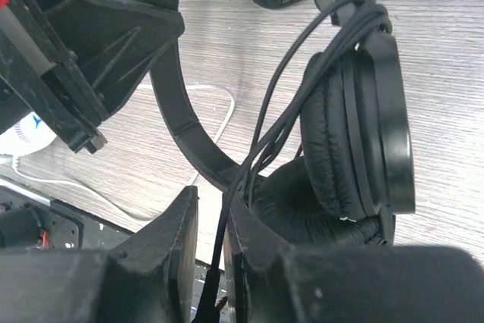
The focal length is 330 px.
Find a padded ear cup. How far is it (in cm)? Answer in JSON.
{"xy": [322, 115], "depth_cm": 11.0}
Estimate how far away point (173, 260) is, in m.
0.074
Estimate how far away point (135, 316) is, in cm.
5.1
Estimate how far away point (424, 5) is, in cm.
23.9
